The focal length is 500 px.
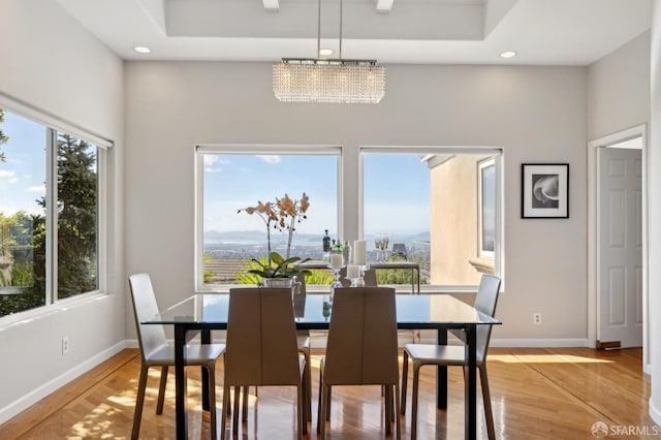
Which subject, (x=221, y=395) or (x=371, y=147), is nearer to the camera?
(x=221, y=395)

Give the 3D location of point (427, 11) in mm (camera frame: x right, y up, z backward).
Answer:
(843, 1817, -4402)

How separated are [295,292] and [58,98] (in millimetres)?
2270

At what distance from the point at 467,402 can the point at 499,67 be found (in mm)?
3617

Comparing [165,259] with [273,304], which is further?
[165,259]

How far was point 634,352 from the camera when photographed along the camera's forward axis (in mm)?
4793

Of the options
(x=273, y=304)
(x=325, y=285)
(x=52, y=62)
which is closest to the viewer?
(x=273, y=304)

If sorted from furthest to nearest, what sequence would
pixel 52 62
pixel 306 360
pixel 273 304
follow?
pixel 52 62 → pixel 306 360 → pixel 273 304

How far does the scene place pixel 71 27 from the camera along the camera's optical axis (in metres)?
3.91

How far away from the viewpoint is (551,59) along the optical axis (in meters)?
4.87

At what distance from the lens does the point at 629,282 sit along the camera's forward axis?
4.99 meters

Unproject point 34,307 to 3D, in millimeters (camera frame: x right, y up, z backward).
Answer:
(-2061, -608, -3512)

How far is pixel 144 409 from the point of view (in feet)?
10.6

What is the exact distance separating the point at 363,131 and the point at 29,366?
341 cm

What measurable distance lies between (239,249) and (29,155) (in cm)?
218

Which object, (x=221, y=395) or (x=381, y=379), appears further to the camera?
(x=221, y=395)

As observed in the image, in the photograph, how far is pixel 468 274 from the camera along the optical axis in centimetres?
523

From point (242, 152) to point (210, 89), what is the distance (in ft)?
2.25

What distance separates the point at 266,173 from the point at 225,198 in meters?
0.50

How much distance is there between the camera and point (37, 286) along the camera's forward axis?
355 cm

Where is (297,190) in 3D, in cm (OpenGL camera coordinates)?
(-33, 30, -515)

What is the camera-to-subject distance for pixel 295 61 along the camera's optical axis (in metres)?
3.21

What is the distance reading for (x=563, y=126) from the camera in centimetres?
507
